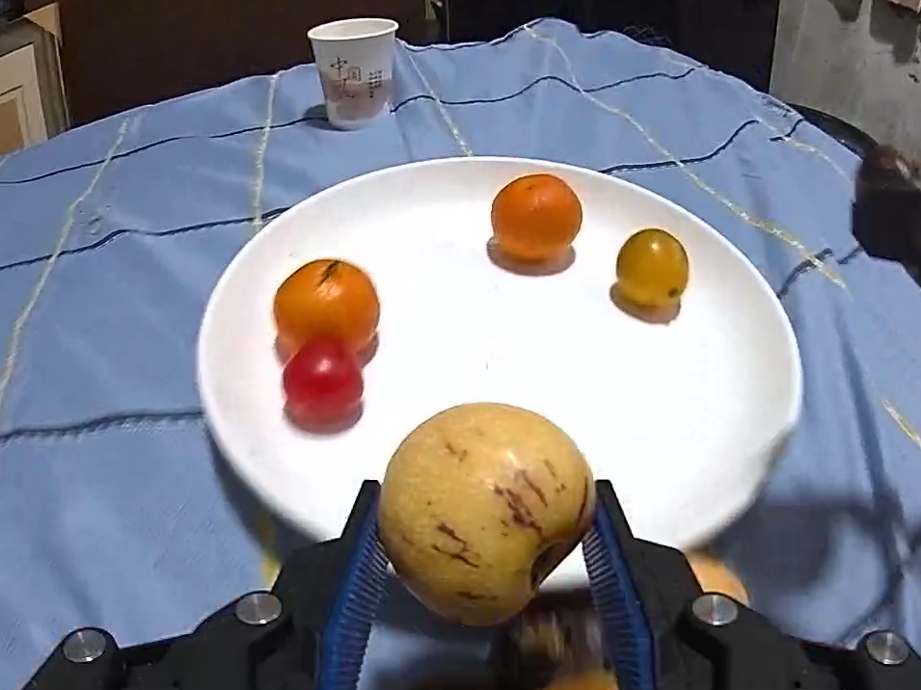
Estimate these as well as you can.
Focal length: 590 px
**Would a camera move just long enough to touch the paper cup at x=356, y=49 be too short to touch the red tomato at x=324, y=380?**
no

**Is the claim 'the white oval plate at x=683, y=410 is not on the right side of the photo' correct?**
no

